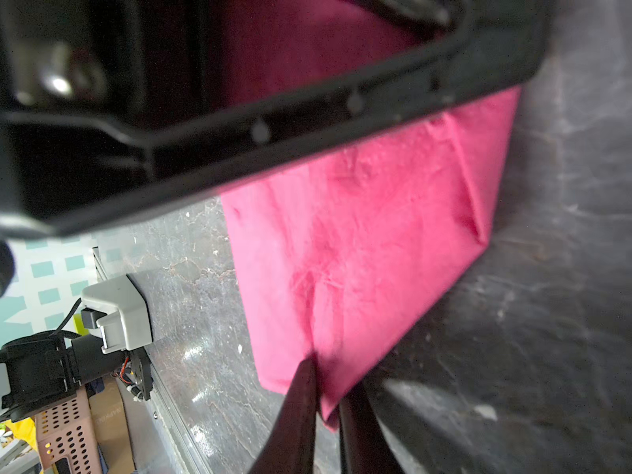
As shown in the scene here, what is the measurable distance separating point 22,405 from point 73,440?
1.397 feet

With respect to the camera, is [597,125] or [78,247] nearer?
[597,125]

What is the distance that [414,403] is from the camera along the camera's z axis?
0.080m

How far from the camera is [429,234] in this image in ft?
0.214

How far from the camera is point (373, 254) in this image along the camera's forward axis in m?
0.077

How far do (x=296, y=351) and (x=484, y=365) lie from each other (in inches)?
2.46

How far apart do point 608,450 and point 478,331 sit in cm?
2.8

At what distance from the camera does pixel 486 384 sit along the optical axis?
0.210 feet

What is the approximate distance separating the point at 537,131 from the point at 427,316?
0.155 feet

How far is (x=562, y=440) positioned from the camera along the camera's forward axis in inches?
2.16

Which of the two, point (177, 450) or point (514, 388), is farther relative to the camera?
point (177, 450)

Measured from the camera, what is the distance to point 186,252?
0.197 metres

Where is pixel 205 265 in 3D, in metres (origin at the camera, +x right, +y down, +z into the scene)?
(-0.070, 0.017, 0.175)

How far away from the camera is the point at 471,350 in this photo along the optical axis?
6.5 cm

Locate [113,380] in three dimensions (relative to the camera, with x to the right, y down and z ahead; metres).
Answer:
(-0.519, 0.346, 0.724)

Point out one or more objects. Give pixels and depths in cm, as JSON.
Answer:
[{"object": "paper napkin", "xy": [365, 253], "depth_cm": 7.8}]

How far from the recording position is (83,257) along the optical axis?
63.3cm

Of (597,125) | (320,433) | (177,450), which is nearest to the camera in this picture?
(597,125)
